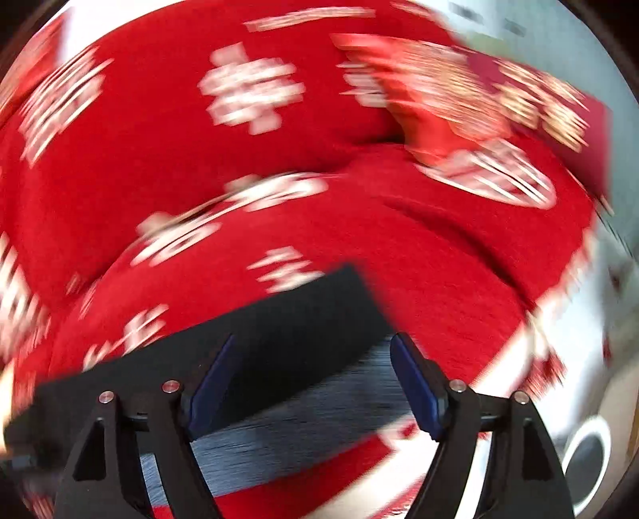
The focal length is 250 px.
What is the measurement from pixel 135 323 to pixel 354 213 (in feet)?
1.141

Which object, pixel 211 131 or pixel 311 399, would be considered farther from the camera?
pixel 211 131

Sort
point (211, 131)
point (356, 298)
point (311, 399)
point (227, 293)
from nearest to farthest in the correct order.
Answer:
point (311, 399), point (356, 298), point (227, 293), point (211, 131)

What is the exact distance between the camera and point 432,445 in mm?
151

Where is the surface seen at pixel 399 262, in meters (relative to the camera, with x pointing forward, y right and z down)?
(0.274, 0.100, -0.012)

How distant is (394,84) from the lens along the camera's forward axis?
0.392 meters

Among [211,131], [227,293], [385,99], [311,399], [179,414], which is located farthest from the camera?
[385,99]

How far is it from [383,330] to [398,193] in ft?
0.940

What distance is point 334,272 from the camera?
219mm

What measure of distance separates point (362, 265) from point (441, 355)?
132 millimetres

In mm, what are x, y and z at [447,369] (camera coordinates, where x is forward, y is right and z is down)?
(186, 121, 88)

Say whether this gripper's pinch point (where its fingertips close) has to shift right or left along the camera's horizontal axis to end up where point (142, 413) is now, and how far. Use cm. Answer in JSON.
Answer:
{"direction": "left", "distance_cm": 5.9}

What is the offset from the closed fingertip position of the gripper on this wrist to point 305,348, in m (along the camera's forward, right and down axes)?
(0.055, -0.007, 0.022)

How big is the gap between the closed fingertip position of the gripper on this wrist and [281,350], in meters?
0.067

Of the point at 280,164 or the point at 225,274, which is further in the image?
the point at 280,164

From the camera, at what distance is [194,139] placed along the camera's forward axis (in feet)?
1.187

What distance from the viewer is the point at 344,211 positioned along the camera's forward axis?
1.168 feet

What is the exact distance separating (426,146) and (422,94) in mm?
126

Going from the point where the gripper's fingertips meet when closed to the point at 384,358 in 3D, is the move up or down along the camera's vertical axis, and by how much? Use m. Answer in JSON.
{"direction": "down", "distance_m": 0.030}

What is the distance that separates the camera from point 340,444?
15.0 cm

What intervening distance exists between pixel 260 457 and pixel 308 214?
316 millimetres

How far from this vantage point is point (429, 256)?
0.903 feet

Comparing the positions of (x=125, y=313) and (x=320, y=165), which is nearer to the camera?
(x=125, y=313)

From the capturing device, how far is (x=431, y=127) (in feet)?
1.317

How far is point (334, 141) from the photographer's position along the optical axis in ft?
1.565

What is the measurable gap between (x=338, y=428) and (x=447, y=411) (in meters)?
0.116

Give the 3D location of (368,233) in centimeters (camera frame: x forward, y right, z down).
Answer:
(31.4, 7.2, -5.1)
